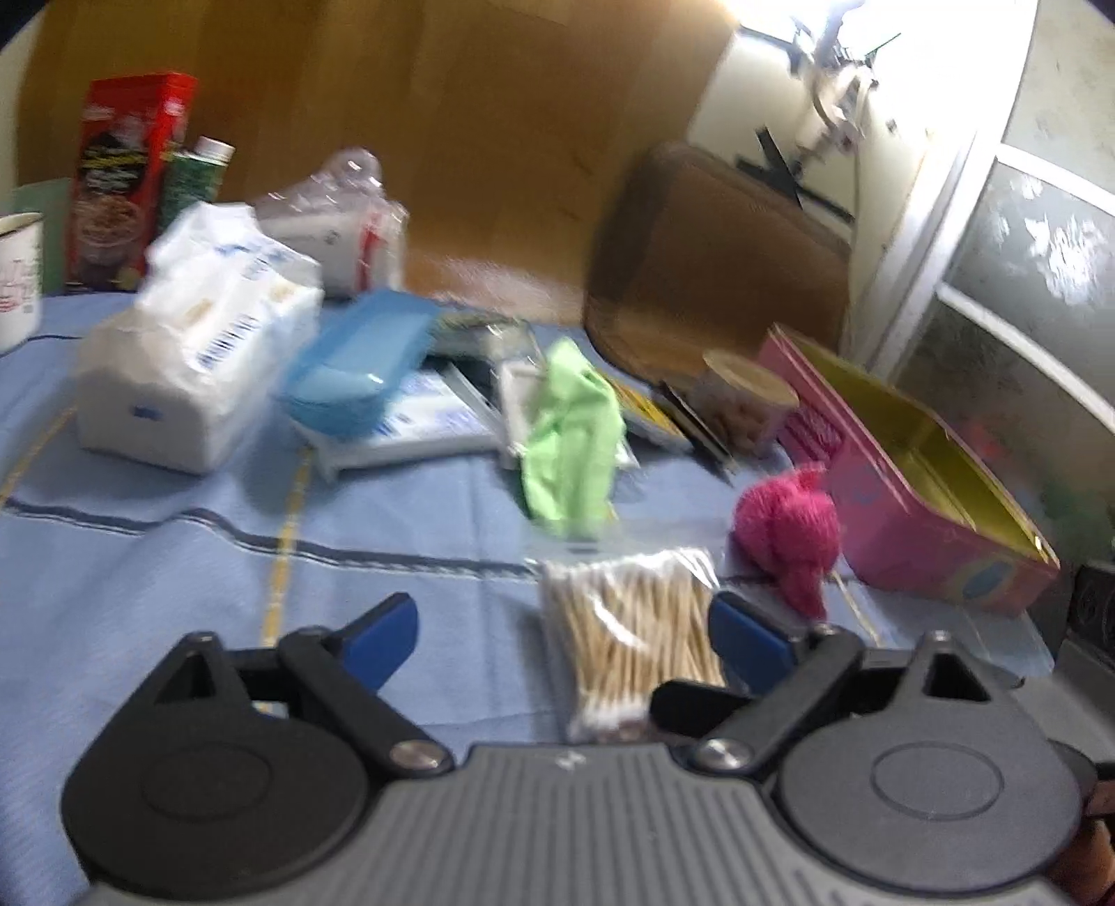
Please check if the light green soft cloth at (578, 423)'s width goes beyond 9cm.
No
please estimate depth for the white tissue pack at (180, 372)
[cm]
17cm
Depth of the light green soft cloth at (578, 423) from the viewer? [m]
0.28m
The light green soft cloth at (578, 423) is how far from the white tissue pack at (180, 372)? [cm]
20cm
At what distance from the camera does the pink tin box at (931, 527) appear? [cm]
29cm
